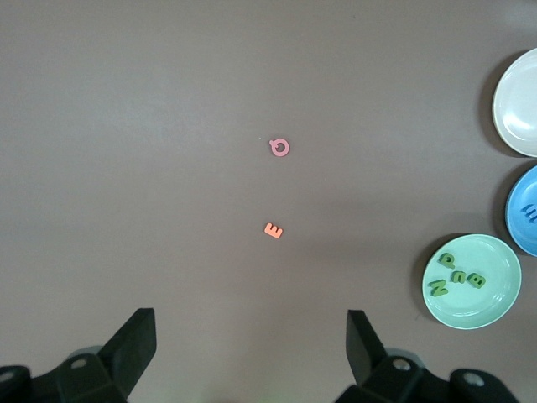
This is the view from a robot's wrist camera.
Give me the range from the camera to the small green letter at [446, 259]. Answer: 0.650m
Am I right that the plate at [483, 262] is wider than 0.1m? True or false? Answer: true
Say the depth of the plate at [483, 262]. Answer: 0.656m
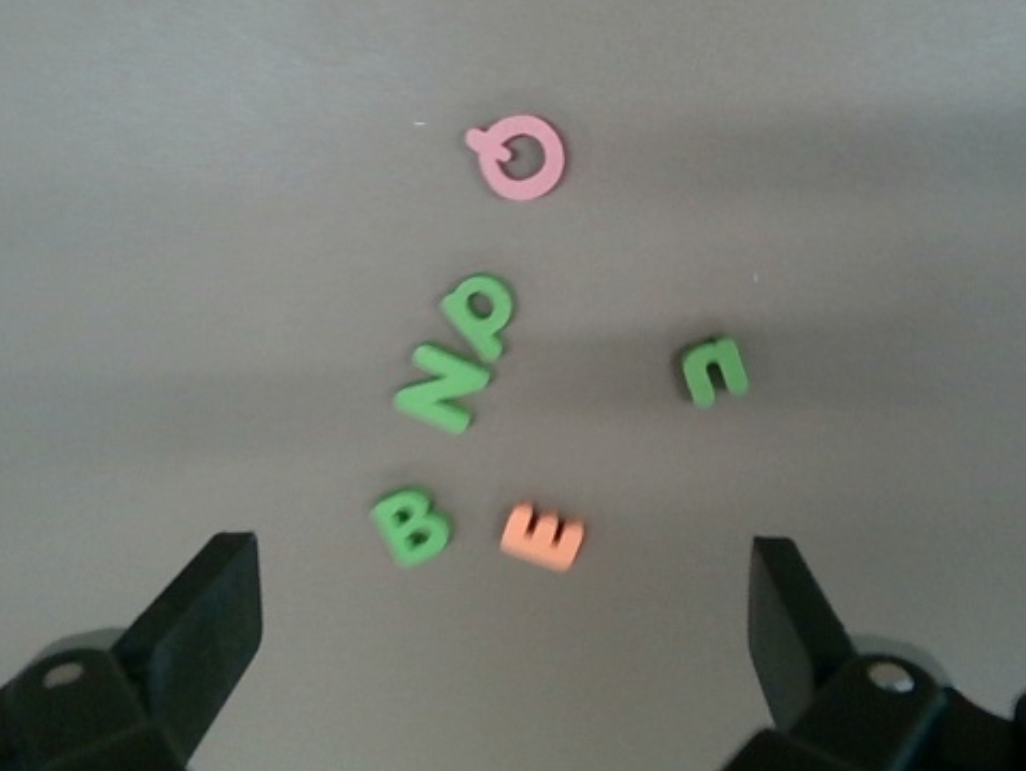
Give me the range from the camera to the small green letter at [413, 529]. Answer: 0.354m
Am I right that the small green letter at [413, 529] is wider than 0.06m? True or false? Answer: false
